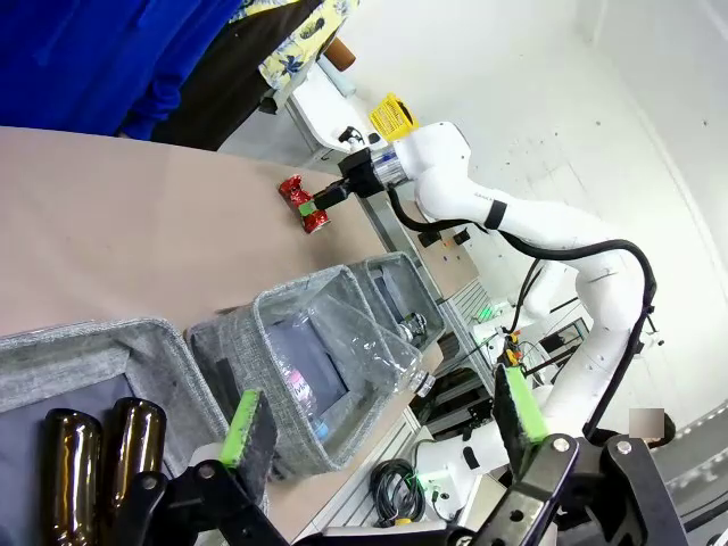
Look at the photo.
> How far is the surface at <711, 372> from the surface at <394, 110>? No need to be exact. Tell me briefly.
Around 3.3 metres, point to point.
> How far is the surface at <263, 47> from the surface at <437, 292>? No need to be exact. Tell me briefly.
Around 1.4 metres, point to point.
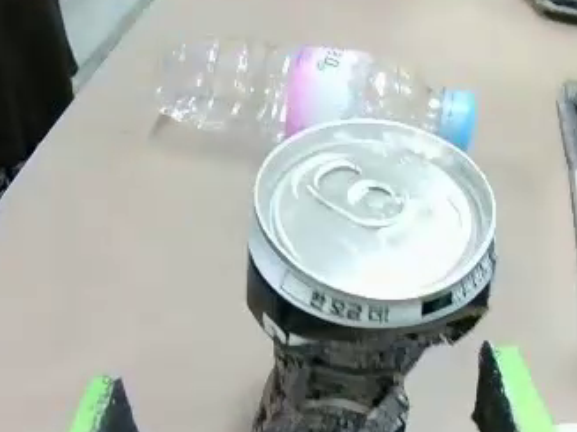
> How far is the surface at <344, 46> from the surface at <74, 364>? No need to be exact. Tell me briefly.
Around 0.3 metres, point to point.
> How far is the surface at <463, 318> from the surface at <2, 163>? No need to be exact. Tell me briefly.
Around 0.8 metres, point to point.
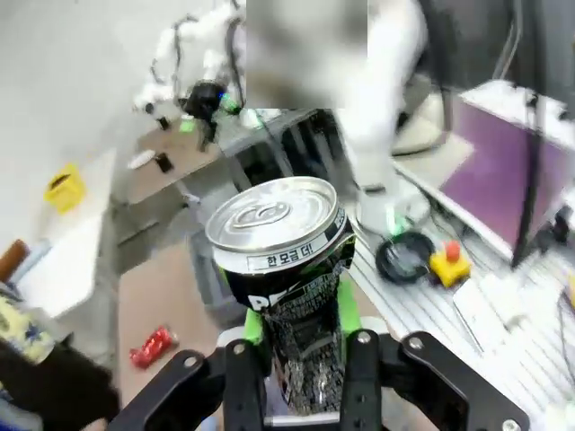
> How far is the surface at <263, 198> from the surface at <542, 184>? No need to be exact. Tell me briefly.
Around 0.9 metres, point to point.
> How far is the surface at <153, 371> from the surface at <556, 251>? No need to be exact. Tell me briefly.
Around 1.0 metres, point to point.
